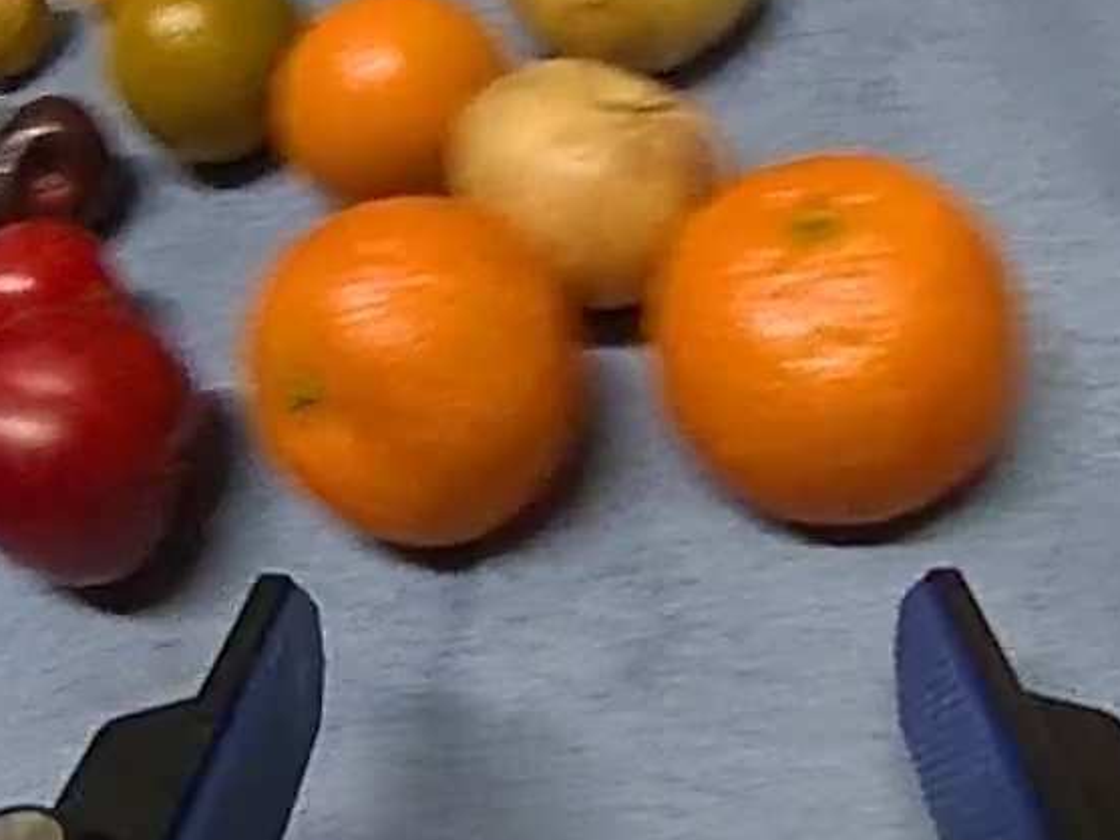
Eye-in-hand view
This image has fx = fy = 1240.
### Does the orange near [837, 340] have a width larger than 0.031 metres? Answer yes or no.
Yes

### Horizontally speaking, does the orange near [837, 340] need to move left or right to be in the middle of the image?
left

